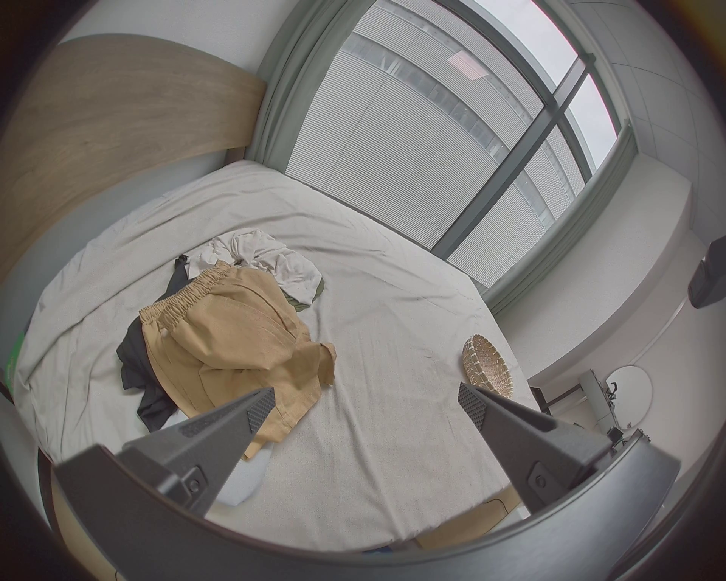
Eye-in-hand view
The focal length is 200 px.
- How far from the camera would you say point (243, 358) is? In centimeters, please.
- approx. 21.0 centimeters
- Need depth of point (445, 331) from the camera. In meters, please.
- approx. 0.755 meters
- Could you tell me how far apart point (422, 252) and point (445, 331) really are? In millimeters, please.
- approx. 770 millimeters
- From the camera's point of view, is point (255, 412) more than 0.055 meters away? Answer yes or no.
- yes
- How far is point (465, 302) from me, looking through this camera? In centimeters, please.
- approx. 113.6 centimeters
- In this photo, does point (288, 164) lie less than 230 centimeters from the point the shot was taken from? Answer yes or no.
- yes
